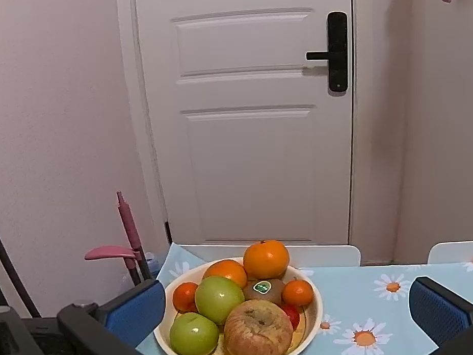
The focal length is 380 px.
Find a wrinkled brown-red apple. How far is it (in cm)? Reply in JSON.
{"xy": [259, 332], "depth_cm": 35.9}
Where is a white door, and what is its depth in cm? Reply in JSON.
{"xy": [251, 47], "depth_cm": 123.9}
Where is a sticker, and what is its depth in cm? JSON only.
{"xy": [262, 289], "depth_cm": 44.8}
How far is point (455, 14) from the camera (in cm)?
75.9
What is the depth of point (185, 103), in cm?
133.3
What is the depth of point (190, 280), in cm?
49.2
